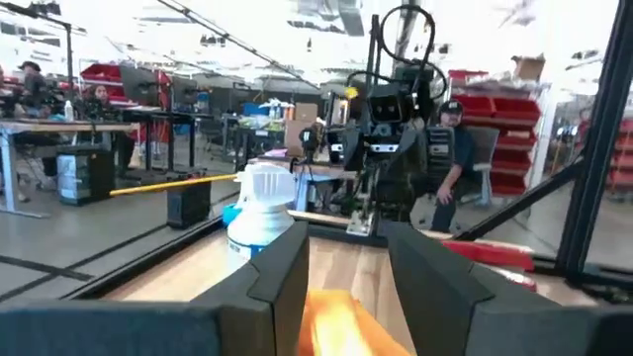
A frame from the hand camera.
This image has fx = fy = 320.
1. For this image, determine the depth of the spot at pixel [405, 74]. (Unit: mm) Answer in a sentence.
The depth of the spot at pixel [405, 74] is 484 millimeters.
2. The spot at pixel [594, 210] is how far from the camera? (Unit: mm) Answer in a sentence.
The distance between the lens and the spot at pixel [594, 210] is 591 millimeters.
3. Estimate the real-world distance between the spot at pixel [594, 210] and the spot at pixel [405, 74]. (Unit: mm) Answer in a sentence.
In the real scene, the spot at pixel [594, 210] and the spot at pixel [405, 74] are separated by 452 millimeters, point to point.
